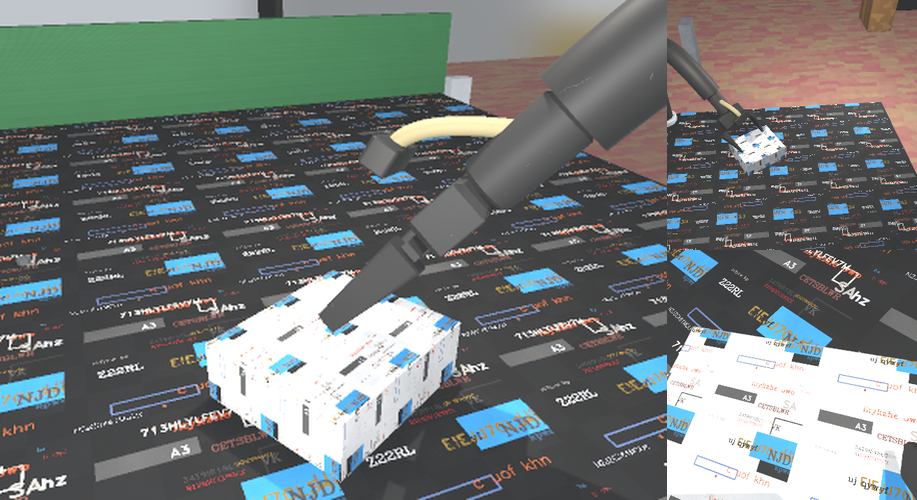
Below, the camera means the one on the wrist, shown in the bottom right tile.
| the box @ column 785, row 439 L-R distance from jaws | 0.3 cm to the right |
| gripper approach offset of the box @ column 785, row 439 | 2.4 cm |
